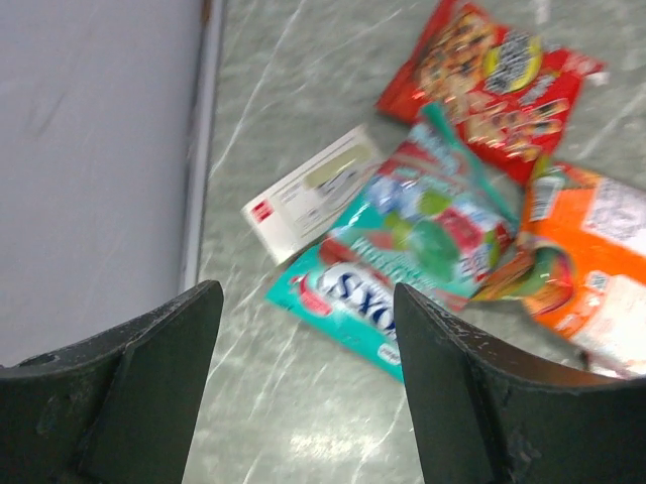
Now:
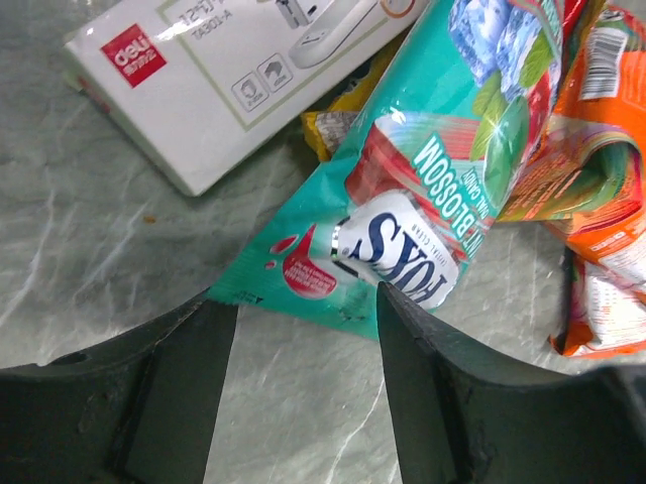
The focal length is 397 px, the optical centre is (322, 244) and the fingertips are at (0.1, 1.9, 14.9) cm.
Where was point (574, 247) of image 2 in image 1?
[545, 327]
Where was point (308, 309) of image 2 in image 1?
[318, 320]
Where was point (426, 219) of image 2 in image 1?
[378, 281]
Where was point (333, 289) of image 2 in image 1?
[330, 313]
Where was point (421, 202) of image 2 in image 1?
[372, 271]
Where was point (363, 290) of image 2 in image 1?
[348, 318]
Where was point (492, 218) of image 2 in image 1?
[449, 291]
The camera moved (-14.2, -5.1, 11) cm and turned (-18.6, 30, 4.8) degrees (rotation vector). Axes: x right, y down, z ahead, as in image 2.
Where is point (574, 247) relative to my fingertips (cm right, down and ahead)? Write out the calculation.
In image 1: (545, 327)
Lens distortion: small
Corrected for the turn = (545, 327) rotated by (18.6, -30, -4.8) degrees = (315, 184)
Disparity in x = 315 - 574 = -259 px
Pixels from centre = 315 - 322 = -7 px
Depth = (focal length · move right - pixels from centre · move ahead) / disparity = (397 · (-14.2) - (-7) · 11) / (-259) = (-5637.4 - (-77)) / (-259) = -5560.4 / (-259) = 21.5 cm
Right of the camera ≈ 13.9 cm
Down from the camera ≈ 0.2 cm
From the fingertips = (right, down, depth) - fingertips = (13.9, 0.2, 21.5) - (0.1, 1.9, 14.9) = (13.8, -1.7, 6.6) cm
Between the fingers? no
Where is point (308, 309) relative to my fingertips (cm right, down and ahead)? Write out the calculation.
In image 1: (318, 320)
Lens distortion: small
Corrected for the turn = (318, 320) rotated by (18.6, -30, -4.8) degrees = (89, 198)
Disparity in x = 89 - 308 = -219 px
Pixels from centre = 89 - 322 = -233 px
Depth = (focal length · move right - pixels from centre · move ahead) / disparity = (397 · (-14.2) - (-233) · 11) / (-219) = (-5637.4 - (-2563)) / (-219) = -3074.4 / (-219) = 14.0 cm
Right of the camera = (x - centre x) · depth / focal length = (308 - 322) · 14.0 / 397 = -0.5 cm
Down from the camera = (y - centre y) · depth / focal length = (309 - 244) · 14.0 / 397 = 2.3 cm
From the fingertips = (right, down, depth) - fingertips = (-0.5, 2.3, 14.0) - (0.1, 1.9, 14.9) = (-0.6, 0.4, -0.9) cm
Between the fingers? yes
